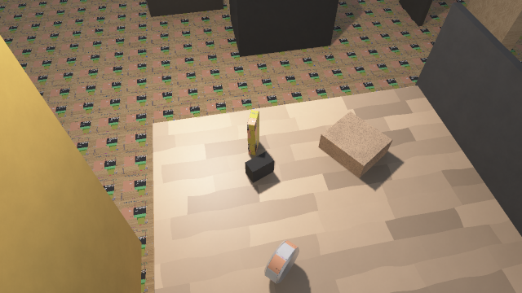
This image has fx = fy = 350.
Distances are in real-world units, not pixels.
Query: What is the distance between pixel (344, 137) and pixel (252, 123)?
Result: Approx. 24.6 cm
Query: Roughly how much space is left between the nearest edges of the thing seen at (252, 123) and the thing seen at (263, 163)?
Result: Approx. 3.4 cm
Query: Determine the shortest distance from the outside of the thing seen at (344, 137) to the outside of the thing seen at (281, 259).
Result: Approx. 26.6 cm
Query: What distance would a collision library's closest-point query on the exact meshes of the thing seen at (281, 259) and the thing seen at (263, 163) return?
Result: Approx. 18.9 cm
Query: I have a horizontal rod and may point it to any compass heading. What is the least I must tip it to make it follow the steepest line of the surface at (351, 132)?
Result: Approx. 0°
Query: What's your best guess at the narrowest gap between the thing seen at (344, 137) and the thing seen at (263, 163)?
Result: Approx. 14.7 cm
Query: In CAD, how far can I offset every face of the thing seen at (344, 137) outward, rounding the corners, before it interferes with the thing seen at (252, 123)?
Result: Approx. 16.3 cm
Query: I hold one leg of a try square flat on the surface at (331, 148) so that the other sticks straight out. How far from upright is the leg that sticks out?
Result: Approx. 89°
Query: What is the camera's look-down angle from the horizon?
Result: Approx. 52°
